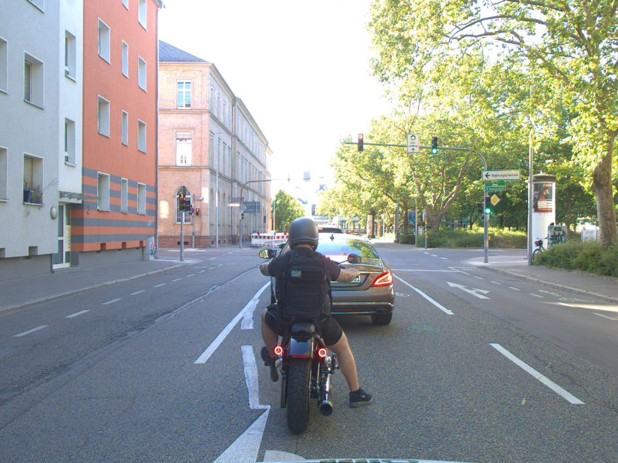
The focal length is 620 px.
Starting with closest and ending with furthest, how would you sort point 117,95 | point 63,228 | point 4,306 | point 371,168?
point 4,306
point 63,228
point 117,95
point 371,168

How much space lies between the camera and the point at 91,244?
2292 centimetres

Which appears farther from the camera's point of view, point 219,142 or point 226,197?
point 226,197

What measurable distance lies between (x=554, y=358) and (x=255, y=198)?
71.1m

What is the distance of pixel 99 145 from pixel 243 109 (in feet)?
138

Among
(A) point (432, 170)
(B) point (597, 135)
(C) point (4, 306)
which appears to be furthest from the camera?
(A) point (432, 170)

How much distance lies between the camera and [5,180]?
667 inches

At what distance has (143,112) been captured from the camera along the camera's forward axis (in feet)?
95.9

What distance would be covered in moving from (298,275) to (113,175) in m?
21.9

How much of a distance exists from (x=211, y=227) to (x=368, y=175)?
2554 centimetres

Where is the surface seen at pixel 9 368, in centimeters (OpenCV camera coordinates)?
(-339, 148, 723)

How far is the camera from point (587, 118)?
2048cm

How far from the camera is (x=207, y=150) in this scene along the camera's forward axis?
48469mm

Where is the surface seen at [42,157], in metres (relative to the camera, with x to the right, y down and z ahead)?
(-7.94, -2.09, 18.95)

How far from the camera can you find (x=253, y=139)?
252 ft

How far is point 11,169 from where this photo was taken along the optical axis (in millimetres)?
17040

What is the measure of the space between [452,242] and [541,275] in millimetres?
32081

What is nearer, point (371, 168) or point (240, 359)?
point (240, 359)

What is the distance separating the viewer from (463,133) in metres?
55.2

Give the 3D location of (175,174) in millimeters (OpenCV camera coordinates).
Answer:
(-10315, -4162, 48584)

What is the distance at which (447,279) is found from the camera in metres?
19.9

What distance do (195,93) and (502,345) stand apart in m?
43.4

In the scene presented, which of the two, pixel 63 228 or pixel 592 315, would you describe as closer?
pixel 592 315
